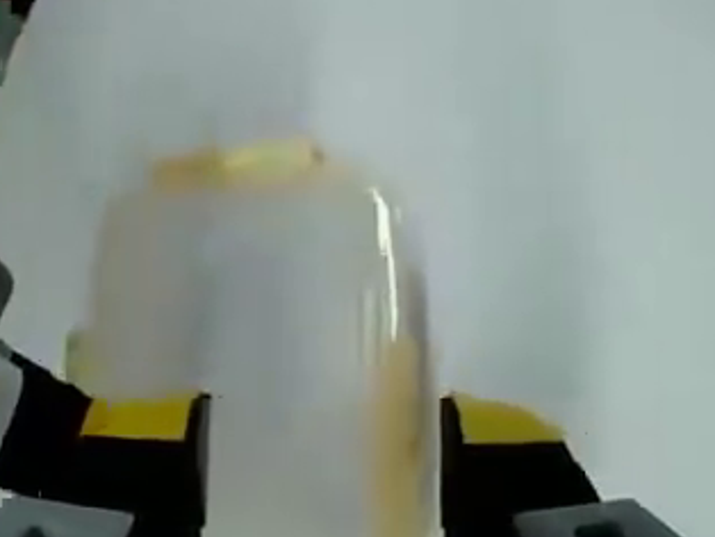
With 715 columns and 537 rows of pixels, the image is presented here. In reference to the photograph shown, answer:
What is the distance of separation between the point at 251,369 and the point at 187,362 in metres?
0.033

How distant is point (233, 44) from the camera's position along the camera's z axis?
0.252 m

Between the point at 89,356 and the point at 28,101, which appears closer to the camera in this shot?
the point at 89,356

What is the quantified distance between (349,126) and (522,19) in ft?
0.367

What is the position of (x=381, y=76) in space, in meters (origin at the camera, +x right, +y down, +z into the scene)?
(0.013, -0.096, 0.229)

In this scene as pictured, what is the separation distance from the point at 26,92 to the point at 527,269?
0.357 metres

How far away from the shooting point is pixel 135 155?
0.247m

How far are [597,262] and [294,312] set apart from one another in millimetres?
134

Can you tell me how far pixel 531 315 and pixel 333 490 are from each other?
0.110m

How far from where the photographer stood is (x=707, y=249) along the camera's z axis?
0.594 ft

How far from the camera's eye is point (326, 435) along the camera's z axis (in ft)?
0.649

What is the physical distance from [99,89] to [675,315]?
1.143 ft

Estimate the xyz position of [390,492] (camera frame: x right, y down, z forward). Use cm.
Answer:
(1.5, 9.5, 18.8)

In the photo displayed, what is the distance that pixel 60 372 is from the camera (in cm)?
22.7

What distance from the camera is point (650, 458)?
0.555ft

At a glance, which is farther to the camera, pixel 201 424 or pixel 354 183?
pixel 354 183

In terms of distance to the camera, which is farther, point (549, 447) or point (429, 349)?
point (429, 349)

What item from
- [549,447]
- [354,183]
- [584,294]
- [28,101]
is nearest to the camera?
[549,447]

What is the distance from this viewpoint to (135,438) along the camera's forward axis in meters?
0.085

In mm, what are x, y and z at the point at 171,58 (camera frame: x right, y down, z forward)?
(-113, -127, 259)

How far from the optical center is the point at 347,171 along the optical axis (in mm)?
221

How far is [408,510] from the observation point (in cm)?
18.5

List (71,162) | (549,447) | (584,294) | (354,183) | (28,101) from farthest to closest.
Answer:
(28,101), (71,162), (354,183), (584,294), (549,447)
